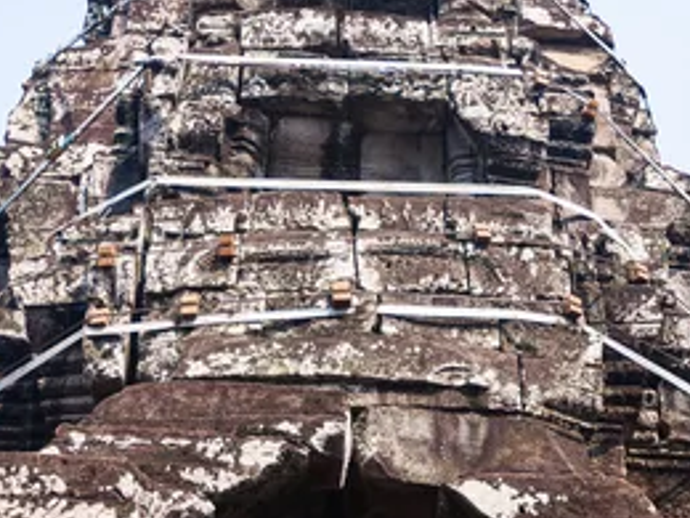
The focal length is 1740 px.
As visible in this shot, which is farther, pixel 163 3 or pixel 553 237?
pixel 163 3

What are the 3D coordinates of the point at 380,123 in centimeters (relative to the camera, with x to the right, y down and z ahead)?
(22, -85, 1085)

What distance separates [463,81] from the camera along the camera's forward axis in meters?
10.5

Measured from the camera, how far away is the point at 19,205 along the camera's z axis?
39.0 feet

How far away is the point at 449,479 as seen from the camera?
24.2ft

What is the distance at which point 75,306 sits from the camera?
9.05 m

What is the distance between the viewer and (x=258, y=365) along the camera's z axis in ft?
26.6

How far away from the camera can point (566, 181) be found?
11.0 m

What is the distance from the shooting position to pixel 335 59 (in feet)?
34.9

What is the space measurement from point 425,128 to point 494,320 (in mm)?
2475

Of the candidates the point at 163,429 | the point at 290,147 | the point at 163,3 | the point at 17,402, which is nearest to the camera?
the point at 163,429

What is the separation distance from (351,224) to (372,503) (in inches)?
73.5

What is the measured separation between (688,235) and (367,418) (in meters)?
5.32

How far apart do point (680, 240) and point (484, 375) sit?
4.79 m

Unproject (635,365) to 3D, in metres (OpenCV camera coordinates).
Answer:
(1.54, 0.56, 9.26)

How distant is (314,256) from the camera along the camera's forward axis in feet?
28.6

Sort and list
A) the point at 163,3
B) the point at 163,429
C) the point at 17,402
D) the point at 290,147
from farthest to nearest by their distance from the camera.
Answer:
1. the point at 163,3
2. the point at 290,147
3. the point at 17,402
4. the point at 163,429

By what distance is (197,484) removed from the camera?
694 cm

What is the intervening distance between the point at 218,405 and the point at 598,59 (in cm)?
794

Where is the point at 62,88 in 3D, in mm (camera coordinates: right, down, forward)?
(-2367, -1423, 14566)

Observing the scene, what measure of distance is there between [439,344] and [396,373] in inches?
10.9

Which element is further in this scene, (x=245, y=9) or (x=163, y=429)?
(x=245, y=9)

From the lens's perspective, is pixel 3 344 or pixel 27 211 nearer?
pixel 3 344
